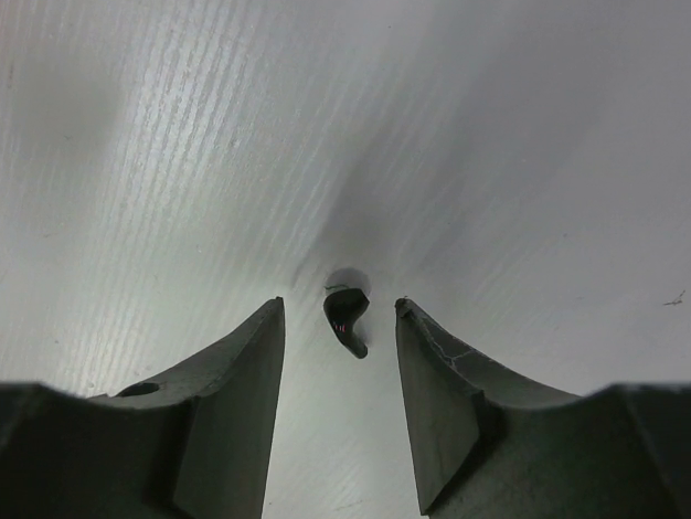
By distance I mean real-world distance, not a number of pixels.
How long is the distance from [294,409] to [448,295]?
8.6cm

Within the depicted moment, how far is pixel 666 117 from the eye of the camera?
0.13 meters

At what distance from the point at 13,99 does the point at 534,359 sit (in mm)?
204

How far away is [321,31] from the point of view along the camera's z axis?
0.396 feet

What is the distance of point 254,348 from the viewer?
0.327 ft

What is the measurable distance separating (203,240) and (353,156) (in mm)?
61

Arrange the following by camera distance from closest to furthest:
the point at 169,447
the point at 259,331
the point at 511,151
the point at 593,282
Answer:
1. the point at 169,447
2. the point at 259,331
3. the point at 511,151
4. the point at 593,282

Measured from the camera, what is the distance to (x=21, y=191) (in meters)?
0.15

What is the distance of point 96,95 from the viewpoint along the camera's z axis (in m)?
0.13

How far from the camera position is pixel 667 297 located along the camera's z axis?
15.8cm

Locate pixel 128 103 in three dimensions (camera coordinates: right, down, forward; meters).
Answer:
(-0.067, -0.048, 0.131)

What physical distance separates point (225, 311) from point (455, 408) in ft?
0.38

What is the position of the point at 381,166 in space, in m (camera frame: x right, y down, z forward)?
(0.012, -0.030, 0.138)

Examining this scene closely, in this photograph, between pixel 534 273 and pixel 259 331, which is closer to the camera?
pixel 259 331

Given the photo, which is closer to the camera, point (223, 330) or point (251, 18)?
point (251, 18)

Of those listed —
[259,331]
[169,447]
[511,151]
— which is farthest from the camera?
[511,151]

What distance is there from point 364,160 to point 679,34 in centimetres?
9.4

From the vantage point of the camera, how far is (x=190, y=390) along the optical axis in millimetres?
74

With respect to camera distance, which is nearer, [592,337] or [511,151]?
[511,151]

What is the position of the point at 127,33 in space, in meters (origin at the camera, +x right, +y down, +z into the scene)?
(-0.063, -0.065, 0.122)

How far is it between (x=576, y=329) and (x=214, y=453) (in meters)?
0.15

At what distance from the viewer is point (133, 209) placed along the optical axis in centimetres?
14.8

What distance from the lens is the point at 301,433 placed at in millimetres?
196
